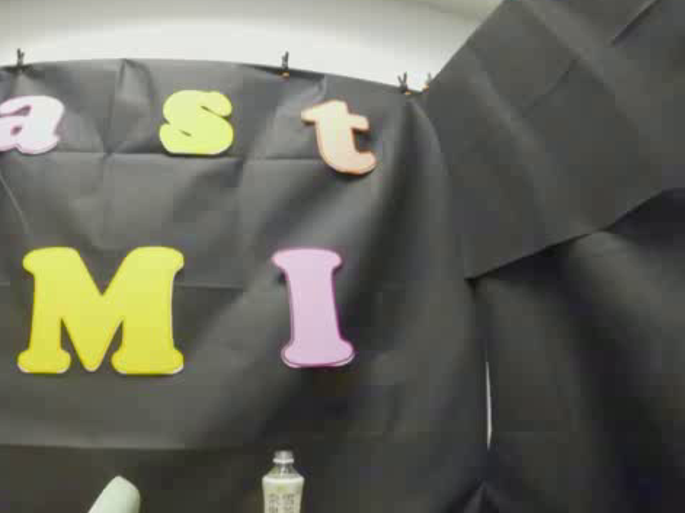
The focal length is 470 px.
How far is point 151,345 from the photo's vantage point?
89.7cm

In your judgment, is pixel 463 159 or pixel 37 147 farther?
pixel 463 159

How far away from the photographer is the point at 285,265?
1079mm

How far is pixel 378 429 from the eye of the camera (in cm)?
98.8

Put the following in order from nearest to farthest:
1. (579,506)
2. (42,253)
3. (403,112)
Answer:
(579,506), (42,253), (403,112)

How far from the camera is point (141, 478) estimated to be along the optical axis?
2.489 feet

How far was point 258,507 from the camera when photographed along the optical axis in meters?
0.82

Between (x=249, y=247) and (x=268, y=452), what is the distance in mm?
533

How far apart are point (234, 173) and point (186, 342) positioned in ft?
1.70

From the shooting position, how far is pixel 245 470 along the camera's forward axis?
0.85 m

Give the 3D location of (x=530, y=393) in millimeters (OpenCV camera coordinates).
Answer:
(434, 311, 941)

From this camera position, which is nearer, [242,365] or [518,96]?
[242,365]

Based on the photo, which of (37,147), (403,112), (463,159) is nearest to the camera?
(37,147)

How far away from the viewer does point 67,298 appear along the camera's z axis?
86.6 centimetres

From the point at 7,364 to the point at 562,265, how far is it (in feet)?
3.90

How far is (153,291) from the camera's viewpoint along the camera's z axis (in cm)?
95.0

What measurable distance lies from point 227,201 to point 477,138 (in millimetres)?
713

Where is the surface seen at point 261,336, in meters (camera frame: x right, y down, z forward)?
(-0.175, 0.198, 0.989)

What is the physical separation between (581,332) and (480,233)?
43.4 cm

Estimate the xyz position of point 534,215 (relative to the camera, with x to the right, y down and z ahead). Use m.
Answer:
(0.448, -0.126, 1.014)

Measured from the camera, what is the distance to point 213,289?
100.4 cm

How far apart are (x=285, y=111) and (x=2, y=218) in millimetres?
853

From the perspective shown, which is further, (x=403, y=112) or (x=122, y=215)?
(x=403, y=112)
